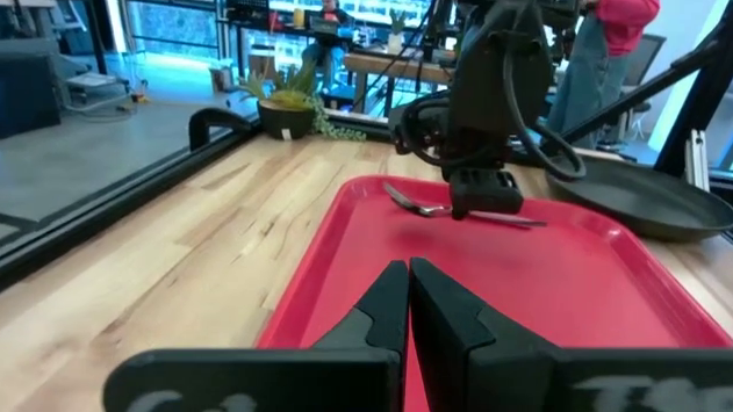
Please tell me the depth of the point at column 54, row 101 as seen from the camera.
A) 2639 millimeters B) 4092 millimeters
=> A)
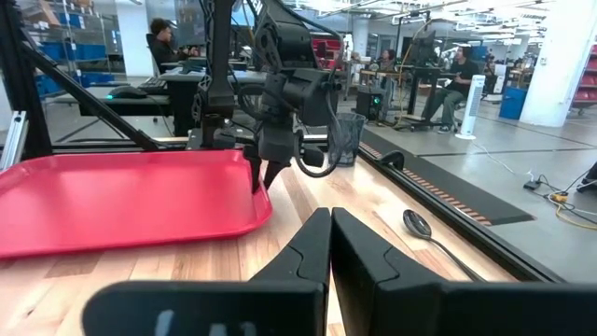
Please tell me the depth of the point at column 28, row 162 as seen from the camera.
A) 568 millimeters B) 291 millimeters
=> A)
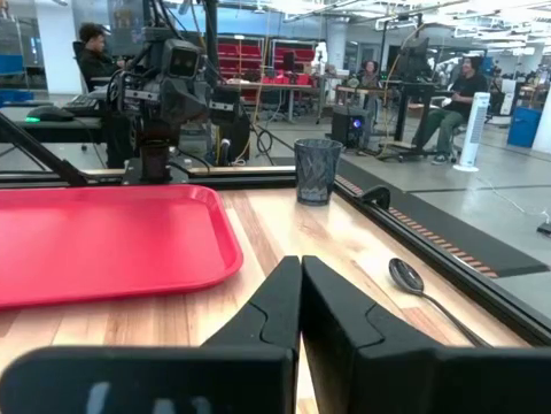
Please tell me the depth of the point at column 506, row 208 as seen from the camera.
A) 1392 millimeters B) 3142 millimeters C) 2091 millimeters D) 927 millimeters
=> B)
